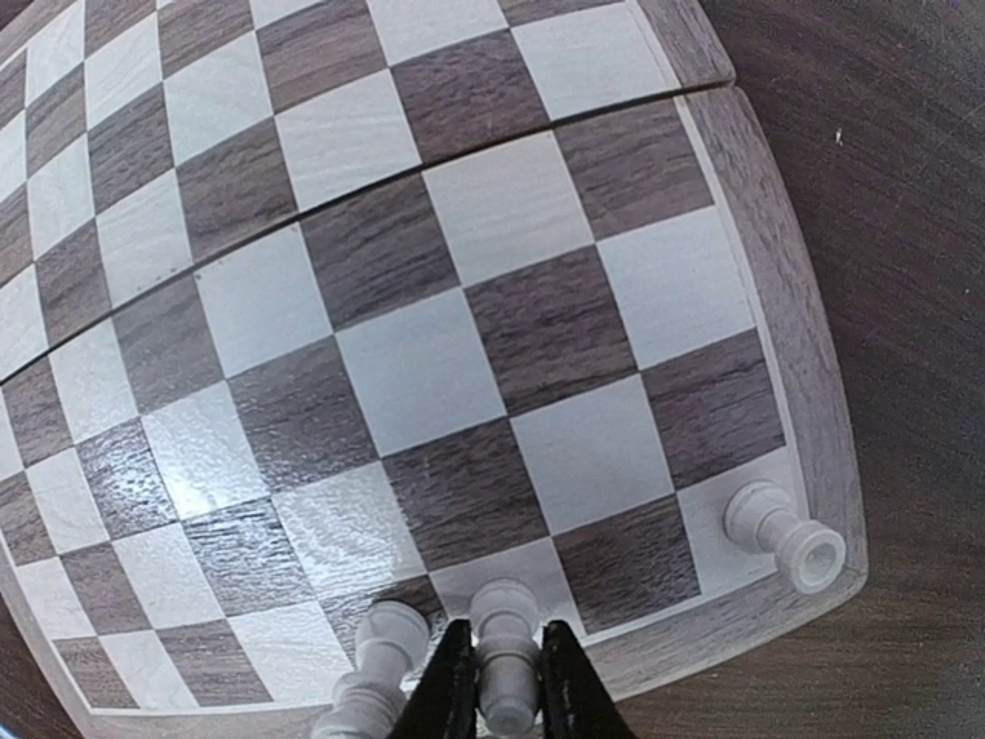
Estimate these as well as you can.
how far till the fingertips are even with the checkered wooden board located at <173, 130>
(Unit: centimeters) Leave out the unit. 6.4
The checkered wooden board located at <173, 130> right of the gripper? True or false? false
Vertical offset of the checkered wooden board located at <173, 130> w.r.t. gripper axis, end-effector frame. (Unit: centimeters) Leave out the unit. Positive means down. -10.0
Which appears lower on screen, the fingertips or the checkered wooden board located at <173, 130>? the fingertips
